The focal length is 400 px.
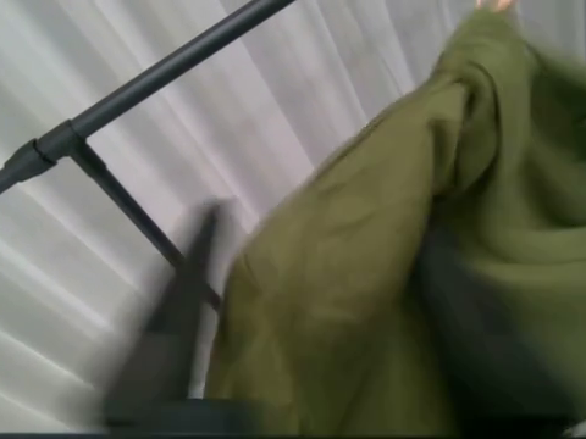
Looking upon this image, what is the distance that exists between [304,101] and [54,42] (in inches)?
25.46

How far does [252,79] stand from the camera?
42.60 inches

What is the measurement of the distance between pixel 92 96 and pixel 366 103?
77.3 cm

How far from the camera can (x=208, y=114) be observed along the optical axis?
1.074 m

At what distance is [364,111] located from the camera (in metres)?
1.226

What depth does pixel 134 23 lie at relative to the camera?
3.034ft

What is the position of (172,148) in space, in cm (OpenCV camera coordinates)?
(-33.3, -19.7, 108.1)

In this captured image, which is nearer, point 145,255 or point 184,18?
point 184,18

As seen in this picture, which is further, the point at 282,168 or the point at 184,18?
the point at 282,168

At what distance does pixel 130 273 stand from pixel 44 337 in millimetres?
316

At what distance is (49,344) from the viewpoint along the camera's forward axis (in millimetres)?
1139

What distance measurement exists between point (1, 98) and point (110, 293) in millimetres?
595

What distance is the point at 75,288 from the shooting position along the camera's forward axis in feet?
3.653

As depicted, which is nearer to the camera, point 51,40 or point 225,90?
point 51,40

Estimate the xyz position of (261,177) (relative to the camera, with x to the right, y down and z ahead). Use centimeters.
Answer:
(-9.6, -12.8, 121.0)

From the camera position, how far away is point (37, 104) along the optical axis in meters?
0.905

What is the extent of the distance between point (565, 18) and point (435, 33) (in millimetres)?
506

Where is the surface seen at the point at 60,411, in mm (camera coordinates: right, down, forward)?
(-753, 624, 1230)

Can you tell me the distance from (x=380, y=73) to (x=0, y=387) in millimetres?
1465

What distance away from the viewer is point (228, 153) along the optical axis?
113.5 cm

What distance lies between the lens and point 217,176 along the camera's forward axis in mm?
1162
